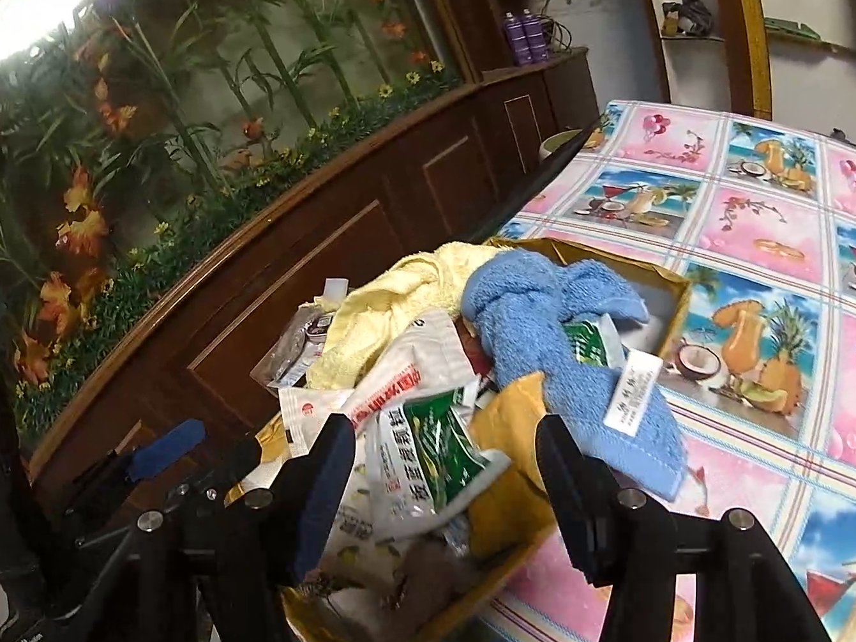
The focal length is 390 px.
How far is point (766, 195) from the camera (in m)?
0.30
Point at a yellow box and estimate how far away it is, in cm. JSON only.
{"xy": [514, 558], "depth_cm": 13.8}
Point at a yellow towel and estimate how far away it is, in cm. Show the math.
Position in the image: (380, 309)
Edges: (309, 367), (490, 245)
Size in the image = sqrt((490 - 309)^2 + (367 - 245)^2) = 218 px
Actual size: about 15.6 cm
Distance = focal length * actual size / size in the image = 390 * 15.6 / 218 = 27.9 cm
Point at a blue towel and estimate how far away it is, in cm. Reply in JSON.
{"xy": [551, 328], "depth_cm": 19.4}
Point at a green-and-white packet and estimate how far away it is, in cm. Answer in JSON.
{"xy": [429, 462], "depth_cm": 16.9}
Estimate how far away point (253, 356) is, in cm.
90.8
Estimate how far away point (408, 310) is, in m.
0.25
